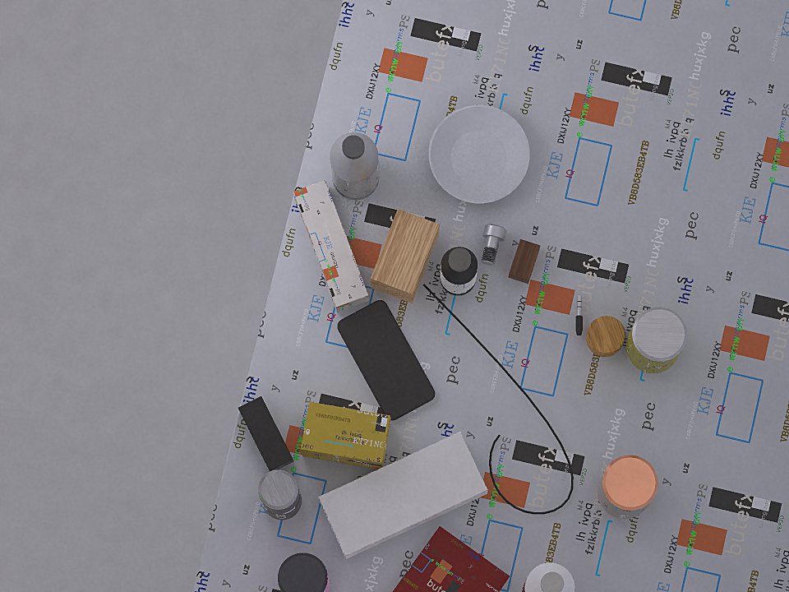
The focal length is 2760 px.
Estimate how far the box seen at [345, 436] lies from the can seen at [627, 487] in the physical scene. (in cm) Tell me briefly.

Around 38 cm.

How far is the box seen at [345, 436] from me, looking through this camera? (in cm) Answer in a sentence.

Its depth is about 370 cm.

the depth at the can seen at [627, 487]? (in cm) Tell me briefly.

About 365 cm.

I'd like to know which is nearer the camera: point [210, 17] or the plate seen at [479, 154]. Tell me briefly.

The plate seen at [479, 154].

Tell me whether point [502, 238] is closer to the camera than point [256, 295].

Yes.

What's the camera's distance to point [436, 514]? (in cm) Answer in a sentence.

It's 372 cm away.

